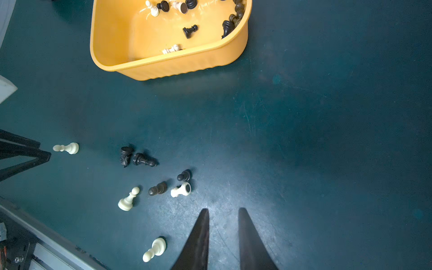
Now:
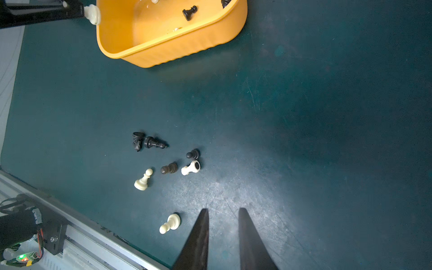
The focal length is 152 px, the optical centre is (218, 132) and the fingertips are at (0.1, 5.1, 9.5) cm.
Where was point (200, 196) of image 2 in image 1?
[189, 221]
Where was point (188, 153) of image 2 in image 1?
[179, 175]
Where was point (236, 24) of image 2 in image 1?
[236, 50]
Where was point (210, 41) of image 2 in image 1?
[209, 63]
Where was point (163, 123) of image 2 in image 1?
[154, 139]
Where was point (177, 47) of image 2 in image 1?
[175, 65]
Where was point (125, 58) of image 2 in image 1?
[120, 71]
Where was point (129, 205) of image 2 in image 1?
[110, 226]
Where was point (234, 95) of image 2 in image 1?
[231, 118]
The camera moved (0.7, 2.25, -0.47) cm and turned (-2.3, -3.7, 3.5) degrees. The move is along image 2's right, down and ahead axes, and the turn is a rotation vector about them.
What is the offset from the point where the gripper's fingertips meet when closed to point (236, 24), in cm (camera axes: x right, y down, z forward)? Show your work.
Same point in image 1: (236, 50)
Lens distortion: small, but non-square pixels can throw off triangulation
Depth by eye: about 20.5 cm
Right of the camera: about 2.4 cm
Down from the camera: about -13.7 cm
From the fingertips = (right, down, depth) - fingertips = (2.4, -13.7, 20.5) - (0.1, 5.1, 9.5) = (2.3, -18.8, 11.0) cm
Between the fingers? no
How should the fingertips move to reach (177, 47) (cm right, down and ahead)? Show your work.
Same point in image 1: (175, 65)
Lens distortion: small
Corrected for the turn = (175, 65) rotated by (2.3, 3.7, -3.5) degrees = (181, 61)
Disparity in y = 61 - 47 = 14 px
Pixels from centre = 61 - 132 = -71 px
Depth = (focal length * move down - pixels from centre * move ahead) / disparity = (152 * 2.25 - (-71) * (-0.47)) / 14 = (342 - 33.37) / 14 = 308.63 / 14 = 22.0 cm
Right of the camera: about -6.1 cm
Down from the camera: about -11.5 cm
From the fingertips = (right, down, depth) - fingertips = (-6.1, -11.5, 22.0) - (0.1, 5.1, 9.5) = (-6.2, -16.6, 12.5) cm
Between the fingers? no
